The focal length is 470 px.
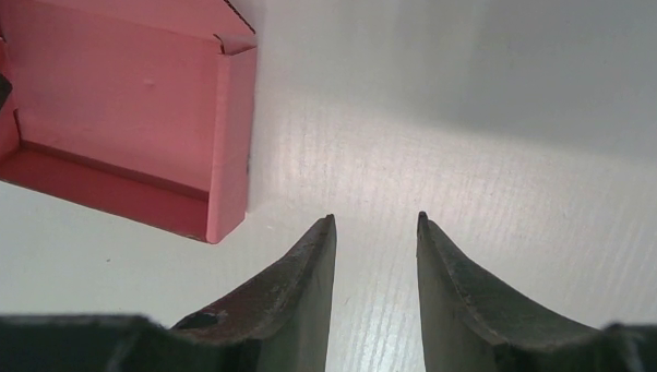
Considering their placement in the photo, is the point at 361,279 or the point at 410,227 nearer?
the point at 410,227

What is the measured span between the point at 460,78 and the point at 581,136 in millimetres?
49

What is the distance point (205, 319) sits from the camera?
0.245 feet

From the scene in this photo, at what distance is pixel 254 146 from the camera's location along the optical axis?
0.21m

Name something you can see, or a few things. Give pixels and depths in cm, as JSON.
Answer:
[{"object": "box", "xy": [111, 96], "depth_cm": 22.5}]

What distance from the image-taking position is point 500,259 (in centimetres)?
19.4

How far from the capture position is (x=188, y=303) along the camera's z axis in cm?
26.9

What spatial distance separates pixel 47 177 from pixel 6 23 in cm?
7.1

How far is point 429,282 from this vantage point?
0.11m

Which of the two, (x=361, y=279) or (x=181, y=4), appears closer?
(x=181, y=4)

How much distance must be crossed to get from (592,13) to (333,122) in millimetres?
102

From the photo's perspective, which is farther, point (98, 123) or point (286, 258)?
point (98, 123)

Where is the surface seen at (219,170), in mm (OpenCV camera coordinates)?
(-43, -6, 197)

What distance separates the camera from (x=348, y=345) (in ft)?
0.80

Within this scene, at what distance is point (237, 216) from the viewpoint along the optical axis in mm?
221

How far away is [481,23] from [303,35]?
0.07m

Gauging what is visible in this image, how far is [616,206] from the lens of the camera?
0.553ft

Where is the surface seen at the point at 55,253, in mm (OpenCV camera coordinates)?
(-154, 38, 286)
